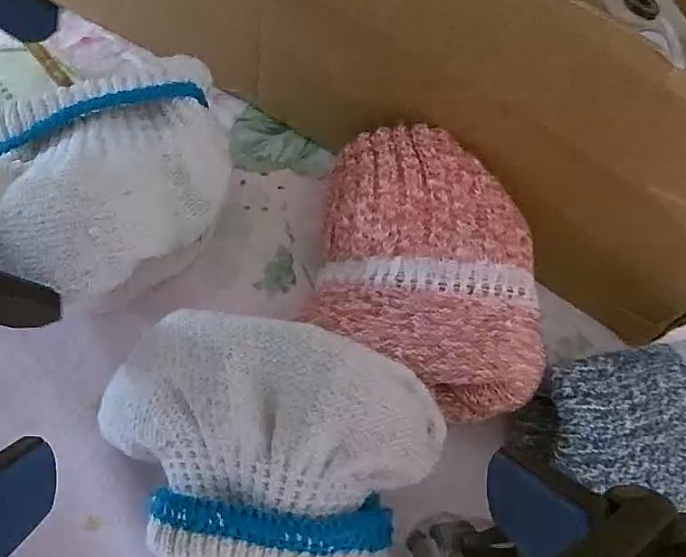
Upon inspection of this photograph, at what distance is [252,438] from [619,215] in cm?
12.2

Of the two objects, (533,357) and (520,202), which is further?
(520,202)

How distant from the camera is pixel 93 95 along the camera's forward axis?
176 mm

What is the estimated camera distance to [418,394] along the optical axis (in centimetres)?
15.4

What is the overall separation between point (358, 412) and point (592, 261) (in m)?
0.103

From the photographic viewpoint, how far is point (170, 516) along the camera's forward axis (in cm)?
14.8

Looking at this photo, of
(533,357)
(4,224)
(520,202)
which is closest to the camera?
(4,224)

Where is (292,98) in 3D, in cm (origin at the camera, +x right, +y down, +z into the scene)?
(-1.7, -6.2, 22.6)

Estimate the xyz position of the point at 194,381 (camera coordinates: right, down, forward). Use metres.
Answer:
(-0.034, 0.024, 0.152)

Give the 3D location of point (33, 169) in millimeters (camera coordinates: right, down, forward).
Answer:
(-78, -28, 157)

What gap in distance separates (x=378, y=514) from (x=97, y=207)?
0.102 meters

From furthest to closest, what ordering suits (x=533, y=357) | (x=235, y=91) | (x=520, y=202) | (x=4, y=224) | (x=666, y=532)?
(x=235, y=91), (x=520, y=202), (x=533, y=357), (x=4, y=224), (x=666, y=532)

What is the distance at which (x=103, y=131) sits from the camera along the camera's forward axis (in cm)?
17.0

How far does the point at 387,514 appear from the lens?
0.159 meters

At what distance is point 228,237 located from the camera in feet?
0.703

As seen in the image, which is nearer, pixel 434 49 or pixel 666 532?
pixel 666 532

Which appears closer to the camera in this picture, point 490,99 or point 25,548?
point 25,548

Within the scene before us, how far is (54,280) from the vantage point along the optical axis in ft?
0.507

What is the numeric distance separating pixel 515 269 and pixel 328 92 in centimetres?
8.3

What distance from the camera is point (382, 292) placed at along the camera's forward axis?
181 millimetres

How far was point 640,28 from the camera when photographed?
8.27 inches

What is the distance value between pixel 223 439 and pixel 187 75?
0.110 metres

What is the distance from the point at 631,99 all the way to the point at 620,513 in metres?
0.111
